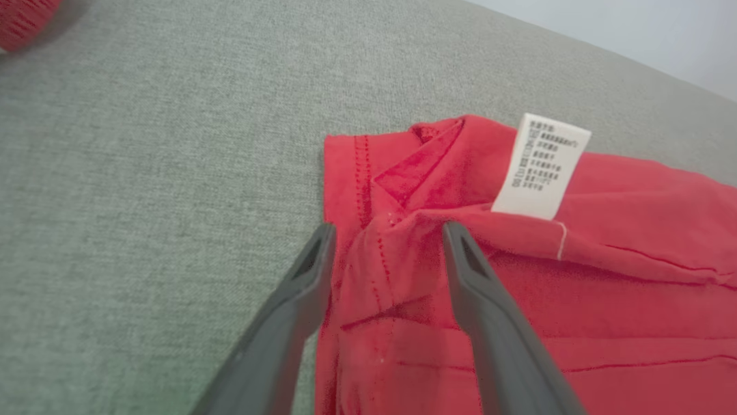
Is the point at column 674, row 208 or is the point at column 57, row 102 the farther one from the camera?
The point at column 674, row 208
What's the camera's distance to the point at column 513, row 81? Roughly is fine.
22 centimeters
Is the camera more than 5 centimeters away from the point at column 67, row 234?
Yes
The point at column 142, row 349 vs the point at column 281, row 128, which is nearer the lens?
The point at column 142, row 349
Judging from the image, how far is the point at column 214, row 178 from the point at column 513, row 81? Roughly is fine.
20 centimeters
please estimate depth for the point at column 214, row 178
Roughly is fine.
13 centimeters
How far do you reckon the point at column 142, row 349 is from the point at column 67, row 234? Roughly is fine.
4 centimeters
